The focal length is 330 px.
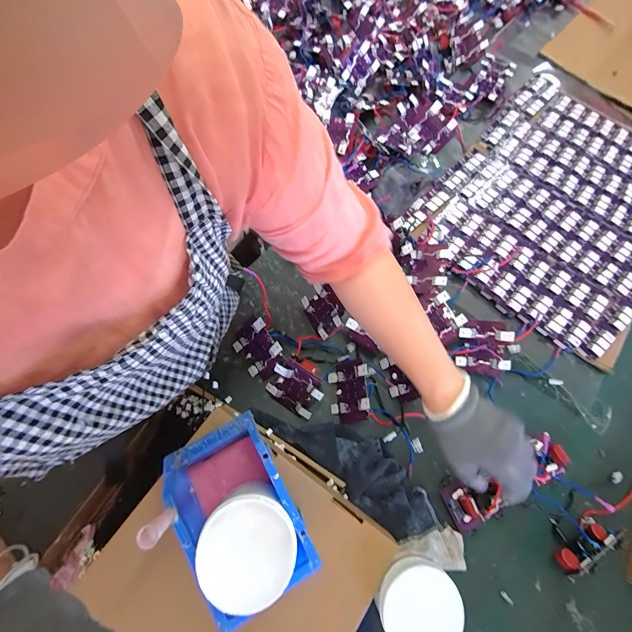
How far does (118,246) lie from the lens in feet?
0.633

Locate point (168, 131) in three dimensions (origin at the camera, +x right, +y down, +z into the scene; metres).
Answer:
(-0.076, -0.094, 0.168)

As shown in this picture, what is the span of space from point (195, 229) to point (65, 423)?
16.5cm

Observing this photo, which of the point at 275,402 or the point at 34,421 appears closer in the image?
the point at 34,421

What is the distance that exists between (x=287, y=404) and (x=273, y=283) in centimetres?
23.2

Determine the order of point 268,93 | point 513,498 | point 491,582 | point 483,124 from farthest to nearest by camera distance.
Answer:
point 483,124 → point 491,582 → point 513,498 → point 268,93

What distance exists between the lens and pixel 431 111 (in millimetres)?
738

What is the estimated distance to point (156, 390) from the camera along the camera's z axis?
12.64 inches

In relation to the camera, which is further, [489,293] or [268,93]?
[489,293]

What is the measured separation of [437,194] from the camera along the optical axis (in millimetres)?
720

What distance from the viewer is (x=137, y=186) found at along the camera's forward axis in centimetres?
18.0

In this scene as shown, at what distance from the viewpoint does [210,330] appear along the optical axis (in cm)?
38.5

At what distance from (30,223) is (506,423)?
0.429 metres

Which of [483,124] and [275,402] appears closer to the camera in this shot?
[275,402]

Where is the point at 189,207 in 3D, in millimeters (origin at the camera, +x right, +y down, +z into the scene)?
(-80, -69, 210)

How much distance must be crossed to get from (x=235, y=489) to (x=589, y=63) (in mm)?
1487

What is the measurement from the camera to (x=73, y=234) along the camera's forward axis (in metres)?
0.170

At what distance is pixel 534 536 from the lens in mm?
521

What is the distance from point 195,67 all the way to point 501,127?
89.7 centimetres

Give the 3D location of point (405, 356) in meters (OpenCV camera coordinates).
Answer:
(0.102, 0.046, 0.373)

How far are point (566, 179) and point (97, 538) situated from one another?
1.131m

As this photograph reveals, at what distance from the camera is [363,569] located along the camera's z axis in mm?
396

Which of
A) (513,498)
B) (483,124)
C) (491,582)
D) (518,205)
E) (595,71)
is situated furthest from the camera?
(595,71)
